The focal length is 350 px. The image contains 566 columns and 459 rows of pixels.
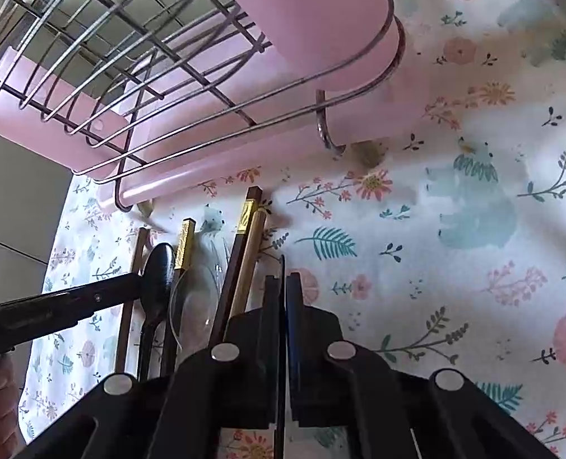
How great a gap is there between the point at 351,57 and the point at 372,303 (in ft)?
0.362

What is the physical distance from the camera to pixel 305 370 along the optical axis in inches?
3.19

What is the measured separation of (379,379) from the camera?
72 mm

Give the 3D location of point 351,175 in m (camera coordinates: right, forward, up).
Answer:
(0.038, 0.186, 0.029)

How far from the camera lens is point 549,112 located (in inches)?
4.90

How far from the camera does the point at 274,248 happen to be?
193mm

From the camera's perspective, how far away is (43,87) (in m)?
0.185

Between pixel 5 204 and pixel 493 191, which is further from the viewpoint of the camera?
pixel 5 204

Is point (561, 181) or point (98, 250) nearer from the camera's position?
point (561, 181)

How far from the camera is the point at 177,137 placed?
21.8 centimetres

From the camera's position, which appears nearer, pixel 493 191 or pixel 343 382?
pixel 343 382

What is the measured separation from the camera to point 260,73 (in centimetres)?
19.7

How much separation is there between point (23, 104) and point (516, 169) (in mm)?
270

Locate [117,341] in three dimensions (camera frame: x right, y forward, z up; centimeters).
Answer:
(-12.8, 23.9, -9.0)

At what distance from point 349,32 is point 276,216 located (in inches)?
4.39

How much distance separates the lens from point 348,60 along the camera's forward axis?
13.2cm

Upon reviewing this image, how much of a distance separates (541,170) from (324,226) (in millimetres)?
116

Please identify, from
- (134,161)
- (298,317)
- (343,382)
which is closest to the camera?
(343,382)

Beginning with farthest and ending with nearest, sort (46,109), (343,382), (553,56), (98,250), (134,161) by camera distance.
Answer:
(98,250) > (134,161) > (46,109) > (553,56) > (343,382)

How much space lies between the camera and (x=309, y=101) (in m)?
0.167

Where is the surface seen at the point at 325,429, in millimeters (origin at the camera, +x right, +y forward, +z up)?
(19, 140, -93)

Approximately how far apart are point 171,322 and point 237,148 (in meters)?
0.112

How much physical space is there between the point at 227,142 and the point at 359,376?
155 mm
